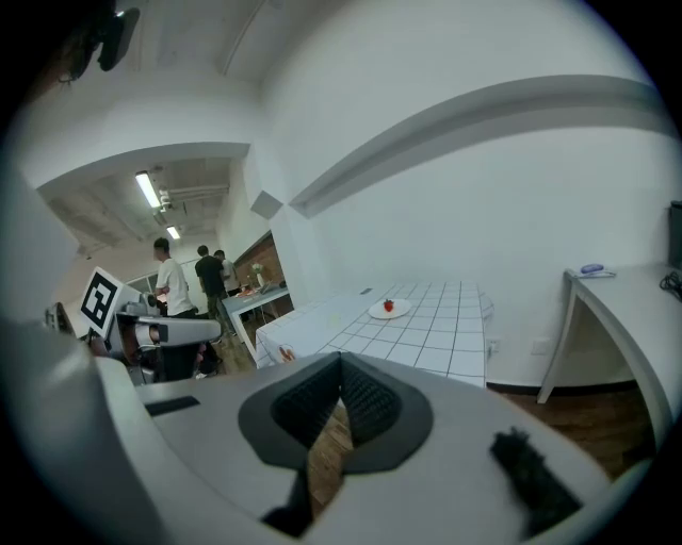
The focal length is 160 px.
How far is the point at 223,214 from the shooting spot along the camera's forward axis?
353.1 cm

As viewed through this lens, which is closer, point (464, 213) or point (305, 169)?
point (464, 213)

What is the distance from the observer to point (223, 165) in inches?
88.81

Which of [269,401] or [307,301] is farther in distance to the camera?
[307,301]

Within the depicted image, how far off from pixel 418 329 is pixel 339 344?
0.223 m

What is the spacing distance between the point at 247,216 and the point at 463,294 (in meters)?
2.731

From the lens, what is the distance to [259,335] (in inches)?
25.82

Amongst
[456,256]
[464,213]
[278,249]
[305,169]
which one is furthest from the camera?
[278,249]

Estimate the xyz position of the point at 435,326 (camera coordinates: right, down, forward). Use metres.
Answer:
(0.251, 0.148, 0.391)

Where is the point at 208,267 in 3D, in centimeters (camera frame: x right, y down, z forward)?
(-232.2, -7.7, 230.5)

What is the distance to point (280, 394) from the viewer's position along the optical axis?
0.057 metres

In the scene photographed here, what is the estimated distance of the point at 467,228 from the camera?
1.977 feet

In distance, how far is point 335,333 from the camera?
500 millimetres

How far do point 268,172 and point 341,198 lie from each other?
0.684 meters

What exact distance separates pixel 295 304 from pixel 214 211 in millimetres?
4552

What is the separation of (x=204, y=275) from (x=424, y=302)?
3.178 m

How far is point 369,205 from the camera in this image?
916 mm

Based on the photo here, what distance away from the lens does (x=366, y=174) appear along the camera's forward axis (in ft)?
2.818

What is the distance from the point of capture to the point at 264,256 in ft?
7.914

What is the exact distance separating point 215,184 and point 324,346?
3.881 metres

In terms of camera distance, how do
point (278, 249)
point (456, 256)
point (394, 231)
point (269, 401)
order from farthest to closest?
1. point (278, 249)
2. point (394, 231)
3. point (456, 256)
4. point (269, 401)

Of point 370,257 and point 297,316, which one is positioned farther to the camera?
point 370,257

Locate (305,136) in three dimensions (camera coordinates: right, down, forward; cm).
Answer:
(-25.5, -92.1, 88.8)
